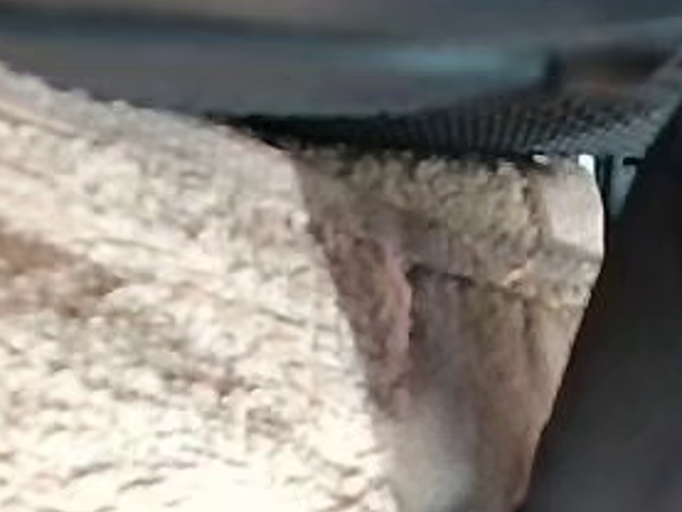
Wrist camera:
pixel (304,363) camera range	0.07 m
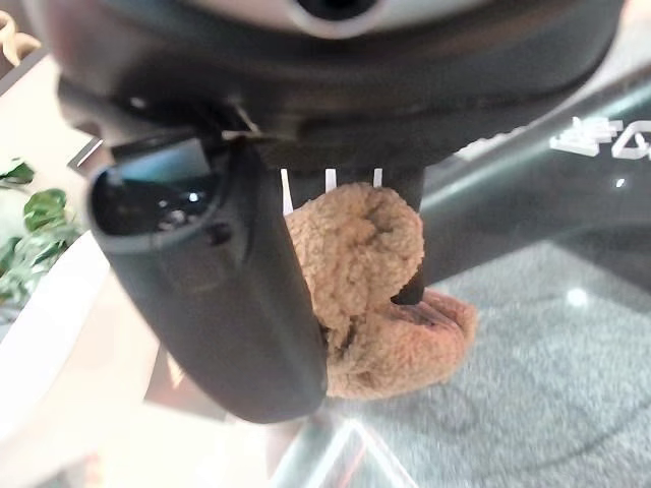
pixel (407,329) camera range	0.09 m
